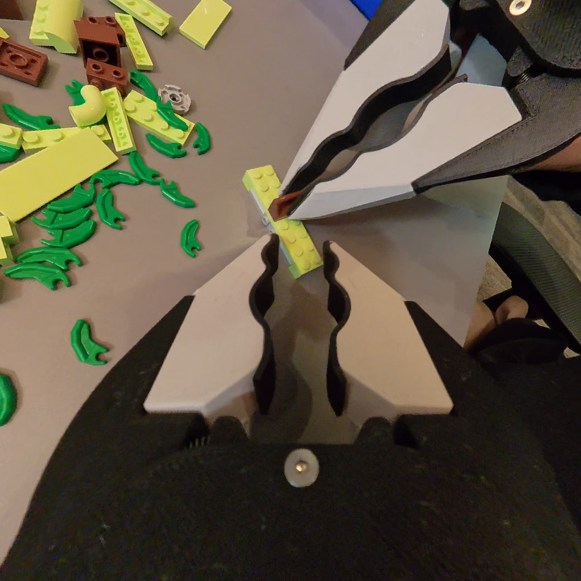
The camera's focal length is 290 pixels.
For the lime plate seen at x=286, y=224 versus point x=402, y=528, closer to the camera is point x=402, y=528.
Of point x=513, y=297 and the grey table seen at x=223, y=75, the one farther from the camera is point x=513, y=297.
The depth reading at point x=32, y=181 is 11.8 centimeters.
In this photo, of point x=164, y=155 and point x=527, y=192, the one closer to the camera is point x=164, y=155.
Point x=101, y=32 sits 13.2 centimeters from the camera.
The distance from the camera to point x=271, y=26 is 20.3 centimeters.
